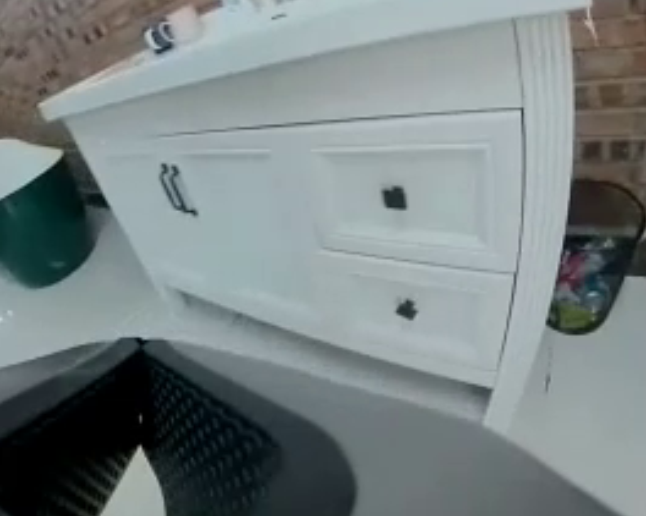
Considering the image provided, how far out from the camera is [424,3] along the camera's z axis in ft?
1.122

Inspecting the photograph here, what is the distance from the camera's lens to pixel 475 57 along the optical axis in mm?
385

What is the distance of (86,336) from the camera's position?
1147 millimetres

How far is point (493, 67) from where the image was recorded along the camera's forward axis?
387 millimetres

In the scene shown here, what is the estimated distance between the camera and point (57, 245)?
1325 mm

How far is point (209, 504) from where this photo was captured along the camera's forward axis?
0.287 ft

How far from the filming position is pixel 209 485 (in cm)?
8.8

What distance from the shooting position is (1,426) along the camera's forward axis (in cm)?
5.3
